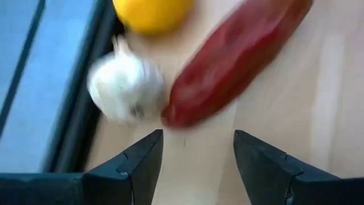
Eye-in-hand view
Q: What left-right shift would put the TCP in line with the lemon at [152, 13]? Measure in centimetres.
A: 3.0 cm left
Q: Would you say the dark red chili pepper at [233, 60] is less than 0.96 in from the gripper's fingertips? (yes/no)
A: no
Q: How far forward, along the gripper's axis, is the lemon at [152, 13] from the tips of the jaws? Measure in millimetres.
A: approx. 32 mm
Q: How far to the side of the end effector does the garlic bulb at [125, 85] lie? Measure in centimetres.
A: 4.4 cm left
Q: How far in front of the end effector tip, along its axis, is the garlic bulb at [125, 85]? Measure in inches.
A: approx. 0.3 in
